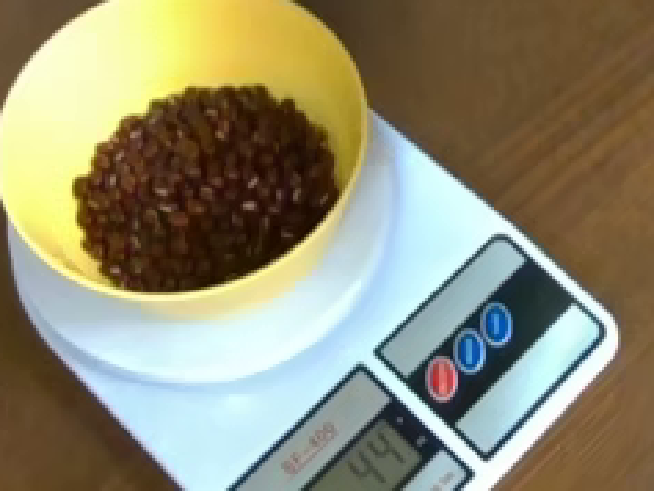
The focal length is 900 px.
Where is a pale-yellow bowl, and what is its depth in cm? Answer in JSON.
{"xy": [180, 34], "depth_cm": 31.5}
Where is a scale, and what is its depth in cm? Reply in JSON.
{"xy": [340, 409], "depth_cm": 31.3}
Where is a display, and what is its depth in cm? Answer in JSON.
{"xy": [379, 462], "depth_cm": 30.9}
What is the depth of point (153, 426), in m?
0.310
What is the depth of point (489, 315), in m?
0.328
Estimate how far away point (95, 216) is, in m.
0.317
